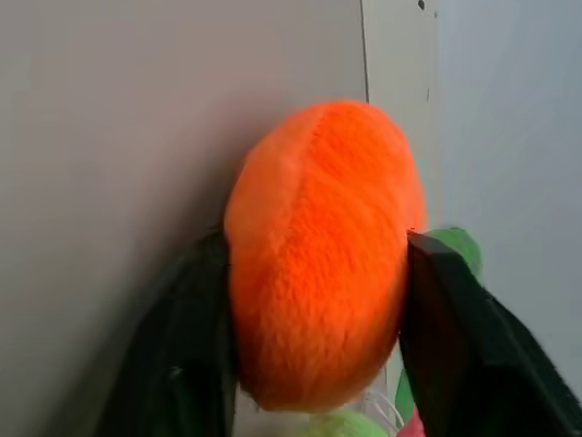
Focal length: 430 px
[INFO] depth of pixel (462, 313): 6.9cm
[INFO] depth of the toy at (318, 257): 7.2cm
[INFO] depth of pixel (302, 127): 9.0cm
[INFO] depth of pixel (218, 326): 6.6cm
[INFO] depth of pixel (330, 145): 8.6cm
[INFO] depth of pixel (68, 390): 7.2cm
